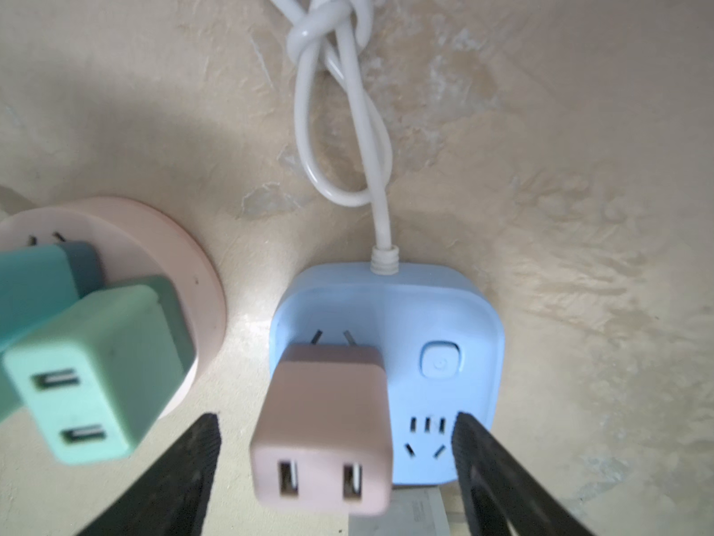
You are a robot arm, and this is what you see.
distance from point <440, 209> to point <144, 374> in inches? No need to be exact.
=> 5 inches
What's the distance to point <95, 261> from the camera position in inches? No need to be exact.
=> 4 inches
distance from point <513, 409> to point <675, 341> in inches? No need to be exact.
=> 3 inches
How far is point <675, 341> from me, looking through this camera in inches? No need to be exact.
=> 6 inches
From the camera's viewpoint, is point <147, 42> closer in than point <513, 409>?
=> Yes
For this image, determine the depth of point <440, 209>. I need it in inches. No need to be exact.
=> 5 inches
